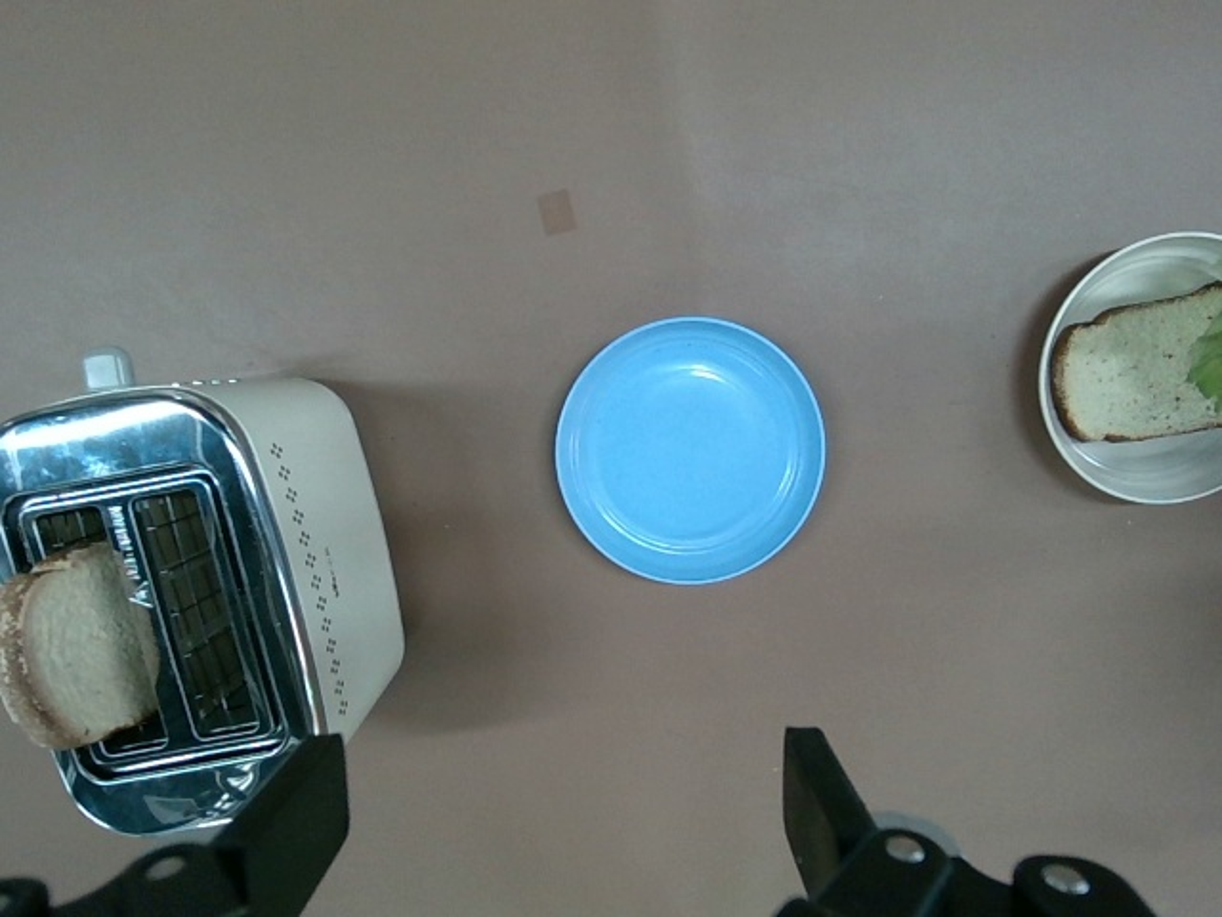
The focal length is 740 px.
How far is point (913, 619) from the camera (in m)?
0.589
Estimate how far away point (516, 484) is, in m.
0.571
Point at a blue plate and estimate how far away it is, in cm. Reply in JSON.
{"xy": [694, 451], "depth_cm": 56.0}
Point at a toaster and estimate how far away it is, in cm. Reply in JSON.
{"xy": [327, 541], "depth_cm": 45.4}
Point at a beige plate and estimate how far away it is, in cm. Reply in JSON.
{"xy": [1152, 480], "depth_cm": 55.7}
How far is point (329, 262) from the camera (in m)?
0.545
